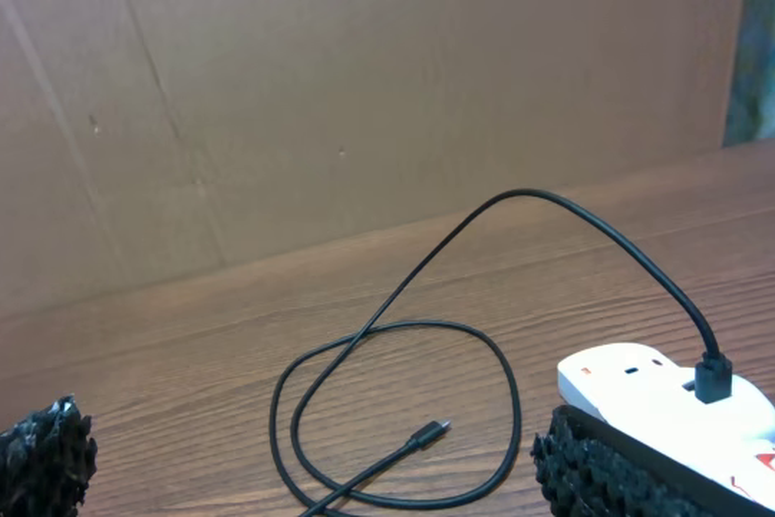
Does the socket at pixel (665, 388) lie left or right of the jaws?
right
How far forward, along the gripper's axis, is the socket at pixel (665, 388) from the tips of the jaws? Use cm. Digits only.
11.9
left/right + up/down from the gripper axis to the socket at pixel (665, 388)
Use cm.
17.7 to the right, 9.1 down
